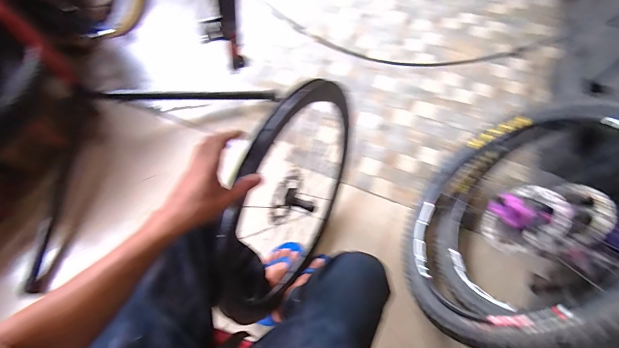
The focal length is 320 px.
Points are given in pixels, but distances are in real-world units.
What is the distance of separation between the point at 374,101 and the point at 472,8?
2.385 ft

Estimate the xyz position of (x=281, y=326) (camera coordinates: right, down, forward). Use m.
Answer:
(-0.047, 0.253, 0.531)

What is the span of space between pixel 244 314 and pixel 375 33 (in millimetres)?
1278

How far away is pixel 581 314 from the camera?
56.8 centimetres

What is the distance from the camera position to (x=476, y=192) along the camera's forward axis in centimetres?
108.3

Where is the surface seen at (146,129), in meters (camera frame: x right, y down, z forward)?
(-0.647, -0.175, 1.267)

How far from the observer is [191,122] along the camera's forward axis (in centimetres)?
130.9

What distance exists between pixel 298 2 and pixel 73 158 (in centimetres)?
126.8

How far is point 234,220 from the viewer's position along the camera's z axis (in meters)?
0.545

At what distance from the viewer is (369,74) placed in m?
1.350

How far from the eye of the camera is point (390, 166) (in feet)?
3.983

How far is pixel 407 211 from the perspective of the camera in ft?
3.669

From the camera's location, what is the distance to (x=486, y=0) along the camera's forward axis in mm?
1520

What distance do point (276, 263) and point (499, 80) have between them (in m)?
1.139

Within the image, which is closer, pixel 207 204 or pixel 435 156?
pixel 207 204

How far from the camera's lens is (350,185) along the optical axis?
115.2 centimetres

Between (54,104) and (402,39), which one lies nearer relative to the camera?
(54,104)

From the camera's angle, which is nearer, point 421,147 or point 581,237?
point 581,237

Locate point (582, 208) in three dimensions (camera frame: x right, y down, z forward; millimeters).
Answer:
(680, 87, 799)

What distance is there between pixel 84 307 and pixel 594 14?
5.804 ft

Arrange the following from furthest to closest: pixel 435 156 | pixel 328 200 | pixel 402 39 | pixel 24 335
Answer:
pixel 402 39
pixel 435 156
pixel 328 200
pixel 24 335

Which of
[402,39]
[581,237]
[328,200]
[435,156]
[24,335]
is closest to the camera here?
[24,335]

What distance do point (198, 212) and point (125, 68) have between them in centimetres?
116.0
